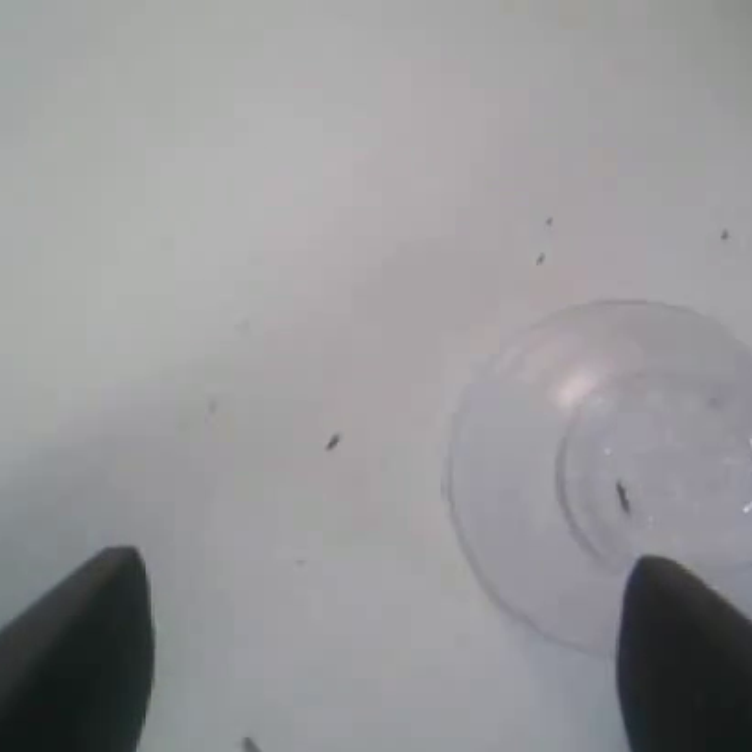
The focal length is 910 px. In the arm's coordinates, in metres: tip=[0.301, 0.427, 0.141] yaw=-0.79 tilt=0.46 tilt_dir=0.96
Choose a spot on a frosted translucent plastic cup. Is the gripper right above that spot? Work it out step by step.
Frosted translucent plastic cup: at (625, 434)
Spot straight below the gripper: (414, 576)
Offset right in the picture ≈ 0.055 m
Offset up in the picture ≈ 0.038 m
Picture right, in the arm's axes = (cos(yaw), sin(yaw)) = (cos(-0.79), sin(-0.79)) = (0.704, -0.710)
Picture up, in the arm's axes = (-sin(yaw), cos(yaw)) = (0.710, 0.704)
Move = offset right × picture right + offset up × picture up = 0.055 × (0.704, -0.710) + 0.038 × (0.710, 0.704) = (0.066, -0.012) m
Goal = tip + move = (0.301, 0.427) + (0.066, -0.012) = (0.367, 0.415) m
Distance to move = √(0.066² + (-0.012)²) = 0.067 m
Lined up (within 0.02 m)? 0.067 ≥ 0.02, so no
